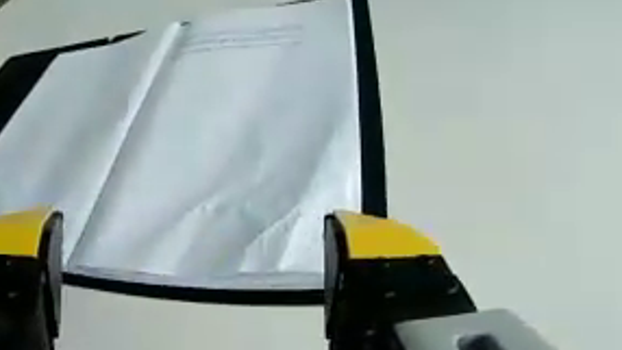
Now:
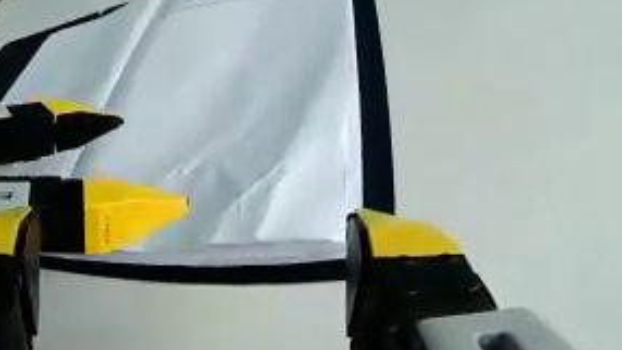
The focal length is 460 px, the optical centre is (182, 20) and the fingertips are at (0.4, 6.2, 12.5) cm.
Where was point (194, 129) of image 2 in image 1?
[213, 168]
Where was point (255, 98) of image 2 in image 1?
[270, 146]
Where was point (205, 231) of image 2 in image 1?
[231, 262]
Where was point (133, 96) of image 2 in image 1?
[152, 132]
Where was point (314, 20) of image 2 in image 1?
[322, 75]
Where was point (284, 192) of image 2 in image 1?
[301, 232]
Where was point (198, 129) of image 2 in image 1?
[217, 169]
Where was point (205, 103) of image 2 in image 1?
[222, 144]
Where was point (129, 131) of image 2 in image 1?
[150, 164]
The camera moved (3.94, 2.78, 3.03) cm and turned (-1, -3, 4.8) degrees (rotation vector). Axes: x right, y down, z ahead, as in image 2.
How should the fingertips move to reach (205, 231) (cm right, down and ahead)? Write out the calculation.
Match in image 1: (231, 262)
Lens distortion: too large to triangulate
Estimated depth ≈ 20.2 cm
Right of the camera ≈ 1.1 cm
Down from the camera ≈ 10.1 cm
Offset = (right, down, depth) − fingertips = (1.1, 10.1, 20.2) − (0.4, 6.2, 12.5) = (0.7, 3.9, 7.7) cm
Would closing now pinch that exact spot? no
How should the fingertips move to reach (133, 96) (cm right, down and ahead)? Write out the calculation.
Match in image 1: (152, 132)
Lens distortion: small
With the camera's turn undone = (152, 132) rotated by (1, 3, -4.8) degrees = (185, 124)
Parallax in x = 185 − 133 = 52 px
Pixels from centre = 185 − 182 = 3 px
Depth = (focal length × move right − pixels from centre × move ahead) / parallax = (460 × 3.94 − 3 × 3.03) / 52 = (1812.4 − 9.09) / 52 = 1803.31 / 52 = 34.7 cm
Right of the camera = (x − centre x) × depth / focal length = (133 − 182) × 34.7 / 460 = -3.7 cm
Down from the camera = (y − centre y) × depth / focal length = (96 − 20) × 34.7 / 460 = 5.7 cm
Offset = (right, down, depth) − fingertips = (-3.7, 5.7, 34.7) − (0.4, 6.2, 12.5) = (-4.1, -0.5, 22.2) cm
Would closing now pinch that exact spot? no
